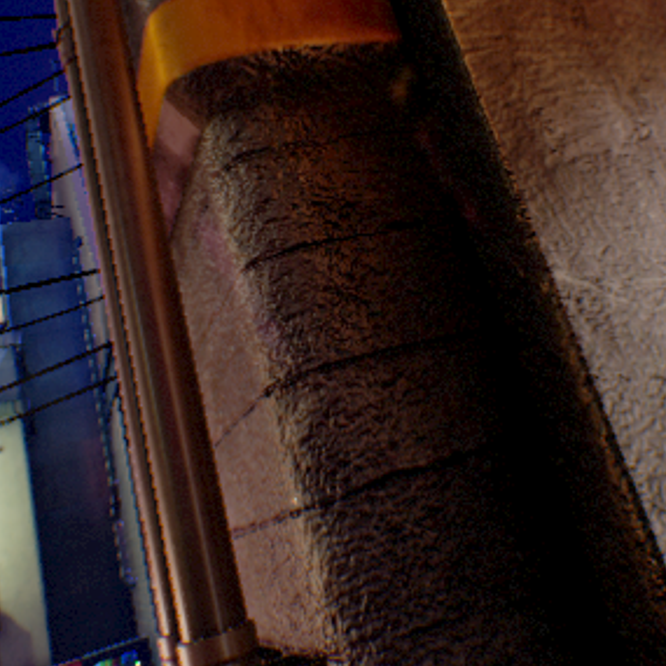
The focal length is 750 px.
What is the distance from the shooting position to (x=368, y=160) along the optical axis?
266 cm

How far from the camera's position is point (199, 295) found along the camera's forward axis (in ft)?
10.7

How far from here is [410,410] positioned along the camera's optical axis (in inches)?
95.6

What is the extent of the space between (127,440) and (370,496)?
1347 cm

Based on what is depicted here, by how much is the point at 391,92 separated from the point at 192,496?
161 cm

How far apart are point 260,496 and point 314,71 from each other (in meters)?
1.57

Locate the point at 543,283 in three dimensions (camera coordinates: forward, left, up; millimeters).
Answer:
(2320, -662, 164)

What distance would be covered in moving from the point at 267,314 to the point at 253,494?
0.77 meters

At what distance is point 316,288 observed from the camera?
2.49 m

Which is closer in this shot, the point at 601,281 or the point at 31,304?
the point at 601,281

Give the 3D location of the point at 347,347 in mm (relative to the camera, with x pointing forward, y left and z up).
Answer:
(2450, -50, -31)

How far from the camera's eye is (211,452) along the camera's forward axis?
258 cm

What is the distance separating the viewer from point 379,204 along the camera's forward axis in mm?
2615

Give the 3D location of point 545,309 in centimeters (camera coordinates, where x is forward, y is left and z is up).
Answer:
(234, -67, 8)

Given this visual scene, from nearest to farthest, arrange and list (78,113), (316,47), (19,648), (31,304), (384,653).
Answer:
(384,653)
(316,47)
(78,113)
(19,648)
(31,304)

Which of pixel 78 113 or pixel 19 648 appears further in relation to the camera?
pixel 19 648

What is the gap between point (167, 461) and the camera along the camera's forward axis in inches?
98.7

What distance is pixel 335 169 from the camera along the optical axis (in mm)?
2610

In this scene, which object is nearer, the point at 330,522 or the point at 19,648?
the point at 330,522

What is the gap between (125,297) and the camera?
8.72 ft

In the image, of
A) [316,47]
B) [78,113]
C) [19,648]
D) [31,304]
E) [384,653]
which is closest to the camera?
[384,653]

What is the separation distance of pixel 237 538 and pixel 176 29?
207cm

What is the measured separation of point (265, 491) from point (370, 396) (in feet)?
1.96
